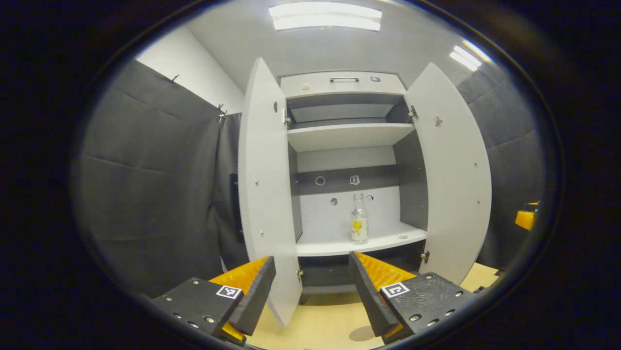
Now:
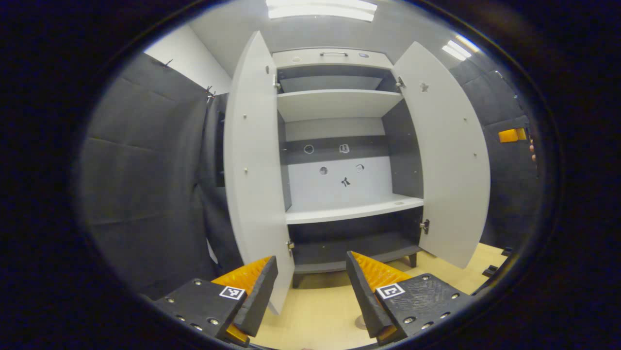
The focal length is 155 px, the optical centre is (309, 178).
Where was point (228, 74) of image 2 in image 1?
[239, 88]
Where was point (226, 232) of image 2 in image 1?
[239, 251]
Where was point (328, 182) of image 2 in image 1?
[338, 213]
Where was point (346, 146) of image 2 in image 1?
[357, 177]
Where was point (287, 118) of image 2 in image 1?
[299, 149]
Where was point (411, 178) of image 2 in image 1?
[418, 212]
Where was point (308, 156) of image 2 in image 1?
[319, 187]
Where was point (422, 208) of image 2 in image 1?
[424, 241]
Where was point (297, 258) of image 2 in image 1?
[305, 281]
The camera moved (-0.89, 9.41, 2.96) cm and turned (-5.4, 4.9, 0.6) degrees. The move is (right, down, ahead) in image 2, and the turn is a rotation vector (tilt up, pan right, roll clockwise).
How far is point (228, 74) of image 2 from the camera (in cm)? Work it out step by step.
Match in image 1: (239, 88)
Lens distortion: too large to triangulate
Depth by eye ≈ 186.7 cm
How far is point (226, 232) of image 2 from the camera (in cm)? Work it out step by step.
Match in image 1: (239, 251)
Lens distortion: too large to triangulate
Depth by eye ≈ 84.8 cm
